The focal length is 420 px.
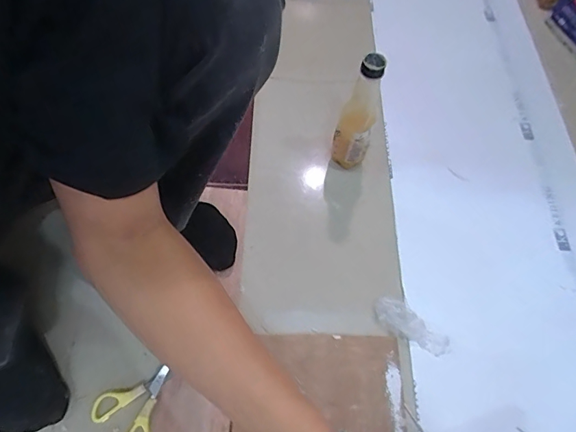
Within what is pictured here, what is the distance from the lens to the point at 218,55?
0.867ft

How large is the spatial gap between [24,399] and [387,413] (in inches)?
16.60

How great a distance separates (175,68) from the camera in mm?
262

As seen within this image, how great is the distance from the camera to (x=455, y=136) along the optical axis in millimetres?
1038

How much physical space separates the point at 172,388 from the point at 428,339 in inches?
12.85

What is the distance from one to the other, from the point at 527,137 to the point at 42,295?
0.81 metres

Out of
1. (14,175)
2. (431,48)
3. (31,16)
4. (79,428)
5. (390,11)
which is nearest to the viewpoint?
(31,16)

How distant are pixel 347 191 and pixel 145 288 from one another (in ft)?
1.37

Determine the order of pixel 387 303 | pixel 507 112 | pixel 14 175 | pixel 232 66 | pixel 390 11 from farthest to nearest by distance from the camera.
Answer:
pixel 390 11
pixel 507 112
pixel 387 303
pixel 14 175
pixel 232 66

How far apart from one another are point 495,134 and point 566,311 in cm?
40.5

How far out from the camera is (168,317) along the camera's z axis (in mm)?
299

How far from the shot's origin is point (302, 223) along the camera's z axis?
2.095 ft

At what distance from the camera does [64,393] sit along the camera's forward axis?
501 mm

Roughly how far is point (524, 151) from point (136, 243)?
71.6 centimetres

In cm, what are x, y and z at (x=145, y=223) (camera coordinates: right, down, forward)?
(-10.4, 0.5, 30.9)

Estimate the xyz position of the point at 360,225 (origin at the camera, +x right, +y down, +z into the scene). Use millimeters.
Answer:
(107, 14, 631)

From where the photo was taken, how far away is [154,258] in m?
0.31

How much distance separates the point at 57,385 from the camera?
502 mm

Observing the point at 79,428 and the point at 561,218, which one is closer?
the point at 79,428

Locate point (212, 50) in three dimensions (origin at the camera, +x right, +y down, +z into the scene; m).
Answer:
(-0.047, -0.102, 0.261)

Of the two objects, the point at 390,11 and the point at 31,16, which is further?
the point at 390,11

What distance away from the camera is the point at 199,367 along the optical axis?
28.7 cm
